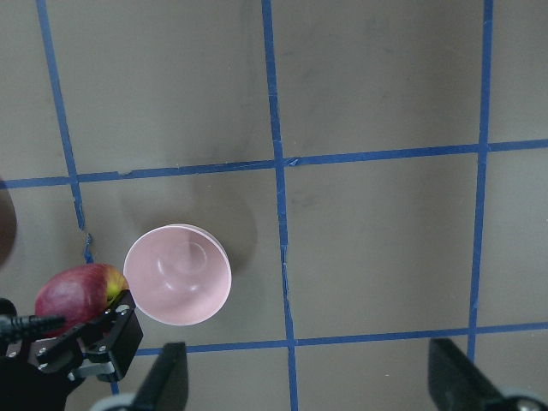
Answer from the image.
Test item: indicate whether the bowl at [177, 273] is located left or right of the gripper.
Left.
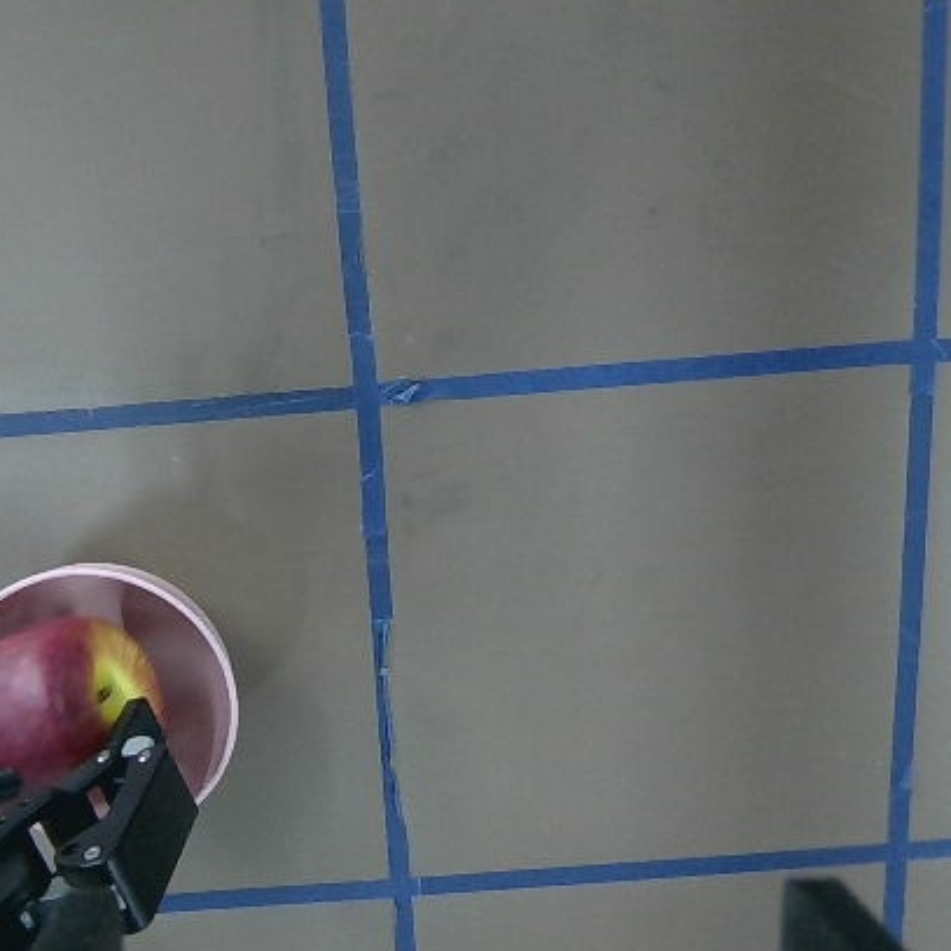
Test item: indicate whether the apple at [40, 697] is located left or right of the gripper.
Left.
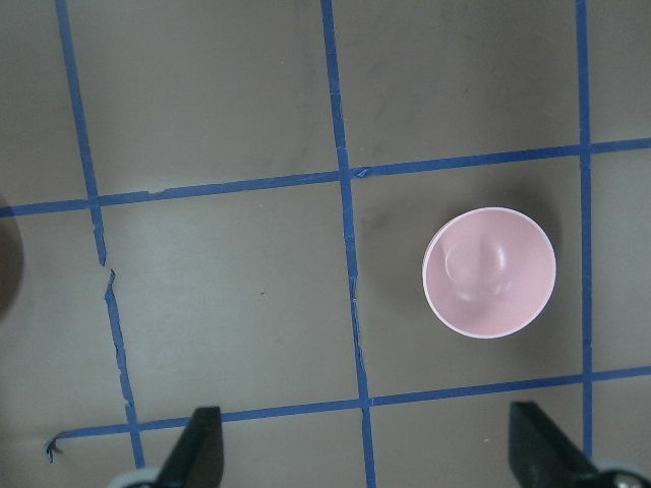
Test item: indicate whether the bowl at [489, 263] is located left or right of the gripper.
Right.
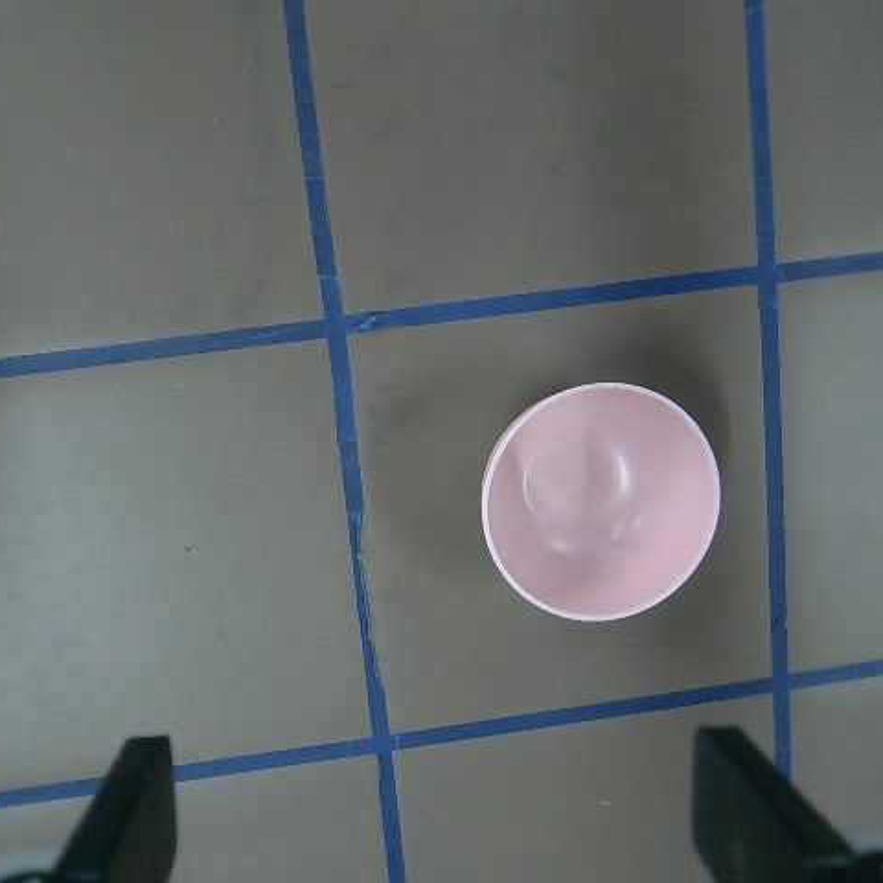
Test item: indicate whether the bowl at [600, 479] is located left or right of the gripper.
Right.
